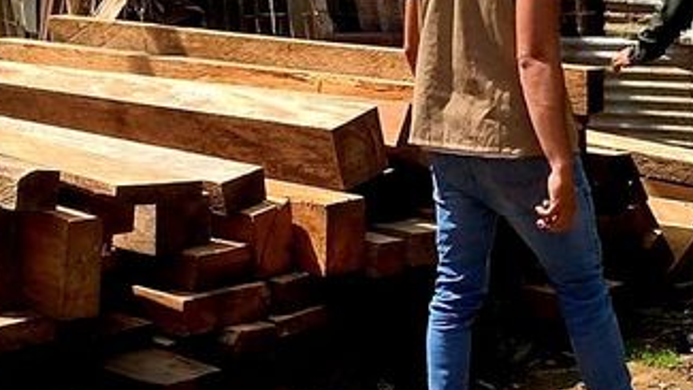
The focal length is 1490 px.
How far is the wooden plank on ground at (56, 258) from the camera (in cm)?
409.8
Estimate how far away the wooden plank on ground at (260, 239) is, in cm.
485.2
